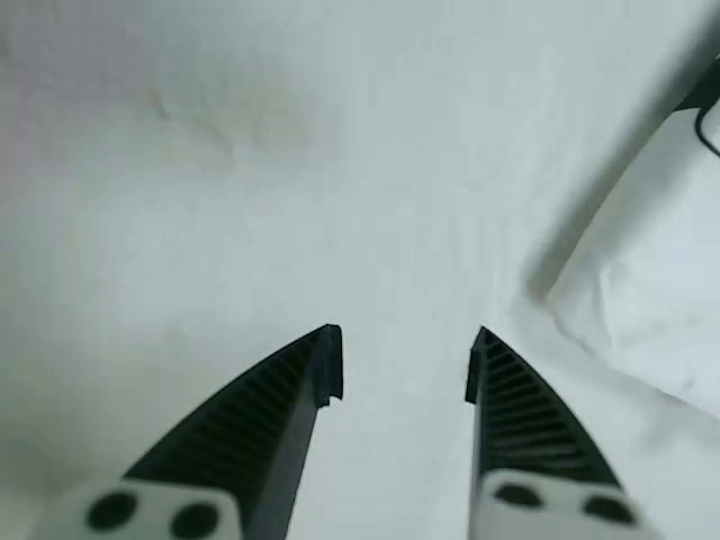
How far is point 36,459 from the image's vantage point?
230mm

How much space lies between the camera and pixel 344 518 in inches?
9.39

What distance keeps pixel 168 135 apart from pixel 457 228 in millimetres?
114

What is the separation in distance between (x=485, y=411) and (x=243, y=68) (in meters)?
0.144

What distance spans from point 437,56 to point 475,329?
106 millimetres

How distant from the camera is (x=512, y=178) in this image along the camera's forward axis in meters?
0.193

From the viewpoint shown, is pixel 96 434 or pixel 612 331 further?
pixel 96 434

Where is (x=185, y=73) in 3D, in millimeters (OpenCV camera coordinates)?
(-60, -68, 183)

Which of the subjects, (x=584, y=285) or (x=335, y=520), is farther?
(x=335, y=520)

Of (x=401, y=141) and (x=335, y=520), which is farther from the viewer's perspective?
(x=335, y=520)

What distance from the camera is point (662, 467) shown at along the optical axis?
0.230m

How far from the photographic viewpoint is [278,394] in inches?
4.17

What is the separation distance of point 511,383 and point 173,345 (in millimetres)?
152

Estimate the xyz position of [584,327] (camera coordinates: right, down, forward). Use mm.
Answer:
(82, 23, 182)

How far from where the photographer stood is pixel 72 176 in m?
0.193

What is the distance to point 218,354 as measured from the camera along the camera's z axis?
0.215 metres

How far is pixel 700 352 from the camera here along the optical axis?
7.21 inches

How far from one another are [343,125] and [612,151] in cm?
10.0

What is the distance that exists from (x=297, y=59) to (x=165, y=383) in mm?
142

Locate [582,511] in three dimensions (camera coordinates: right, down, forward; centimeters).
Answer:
(3.2, 3.5, 7.2)

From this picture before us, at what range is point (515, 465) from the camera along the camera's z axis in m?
0.083
